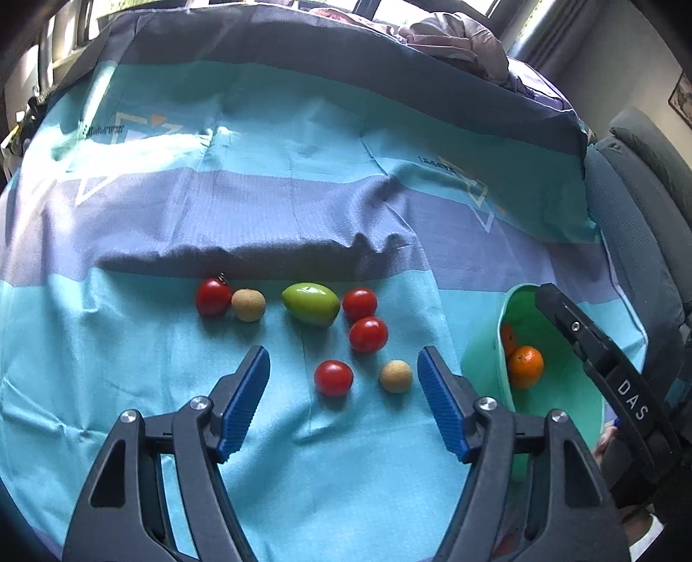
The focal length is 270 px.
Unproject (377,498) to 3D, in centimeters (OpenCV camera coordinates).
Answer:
(2.2, 15.8, 14.6)

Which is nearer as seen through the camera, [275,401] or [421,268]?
[275,401]

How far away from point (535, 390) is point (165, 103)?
659 millimetres

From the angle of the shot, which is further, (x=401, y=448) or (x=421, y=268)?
(x=421, y=268)

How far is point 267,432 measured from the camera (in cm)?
14.9

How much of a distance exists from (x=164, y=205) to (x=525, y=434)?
1.018 feet

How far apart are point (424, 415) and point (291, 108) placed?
44.4 cm

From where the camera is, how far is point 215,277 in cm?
19.2

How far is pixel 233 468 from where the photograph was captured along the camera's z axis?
13.0 centimetres

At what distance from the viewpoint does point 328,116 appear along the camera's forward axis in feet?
1.227

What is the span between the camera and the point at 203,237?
0.188 metres

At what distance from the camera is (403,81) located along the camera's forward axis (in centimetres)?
40.4

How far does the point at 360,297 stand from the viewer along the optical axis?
0.218 meters

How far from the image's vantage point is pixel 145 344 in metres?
0.154

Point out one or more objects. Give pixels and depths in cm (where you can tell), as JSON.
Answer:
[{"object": "green mango", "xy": [310, 303], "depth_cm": 19.4}, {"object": "grey cushioned chair", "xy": [639, 207]}, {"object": "crumpled pink-grey cloth", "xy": [458, 39]}, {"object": "green bowl", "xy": [558, 389], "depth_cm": 22.9}, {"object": "striped bedsheet", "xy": [302, 185], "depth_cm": 29.6}, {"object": "sheet", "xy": [268, 253], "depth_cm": 20.5}]

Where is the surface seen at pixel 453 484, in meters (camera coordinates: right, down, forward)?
(0.084, 0.159, 0.152)

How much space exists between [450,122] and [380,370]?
1.752ft

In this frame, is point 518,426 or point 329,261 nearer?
point 518,426
